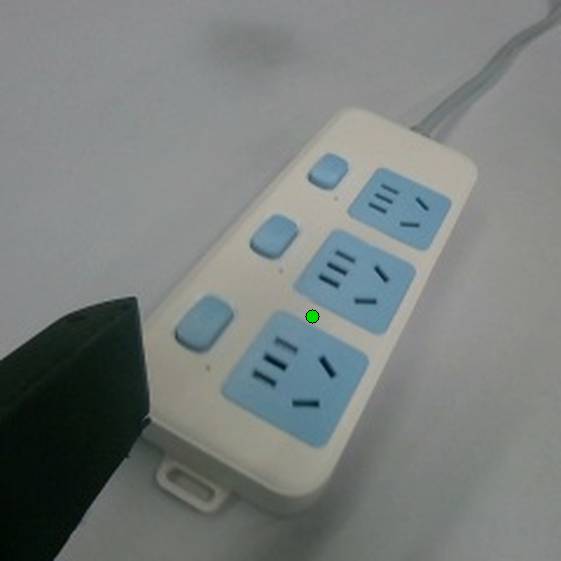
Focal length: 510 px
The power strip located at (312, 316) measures 3 inches across.
